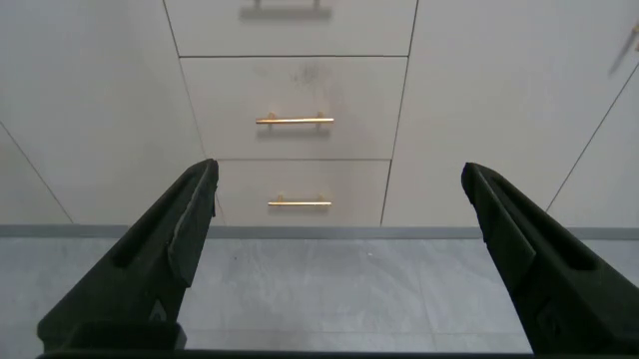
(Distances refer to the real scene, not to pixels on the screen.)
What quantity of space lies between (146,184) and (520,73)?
2.746ft

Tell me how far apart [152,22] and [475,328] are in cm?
92.9

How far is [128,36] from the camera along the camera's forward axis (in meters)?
0.557

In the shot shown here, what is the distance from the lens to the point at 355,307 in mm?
814

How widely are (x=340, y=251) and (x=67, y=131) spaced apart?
71.4 centimetres

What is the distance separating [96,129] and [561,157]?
3.354 feet

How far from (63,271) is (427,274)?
1020 mm

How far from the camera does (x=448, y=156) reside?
720 millimetres

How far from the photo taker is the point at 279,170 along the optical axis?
2.425ft

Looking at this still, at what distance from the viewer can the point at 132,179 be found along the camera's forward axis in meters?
0.777

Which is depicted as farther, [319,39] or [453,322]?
[453,322]

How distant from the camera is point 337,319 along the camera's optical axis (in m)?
0.794

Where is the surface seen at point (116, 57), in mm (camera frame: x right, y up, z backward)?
(-360, 220, -581)

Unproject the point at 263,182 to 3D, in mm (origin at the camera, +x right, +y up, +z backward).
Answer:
(-127, -8, -765)

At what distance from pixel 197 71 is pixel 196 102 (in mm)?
64

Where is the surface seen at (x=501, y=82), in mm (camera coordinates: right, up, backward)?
(347, 184, -611)

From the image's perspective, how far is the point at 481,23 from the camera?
1.779ft

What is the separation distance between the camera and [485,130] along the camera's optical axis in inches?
26.74

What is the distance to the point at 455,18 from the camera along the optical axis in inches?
21.15

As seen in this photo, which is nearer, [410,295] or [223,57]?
[223,57]

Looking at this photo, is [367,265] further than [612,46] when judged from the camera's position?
Yes
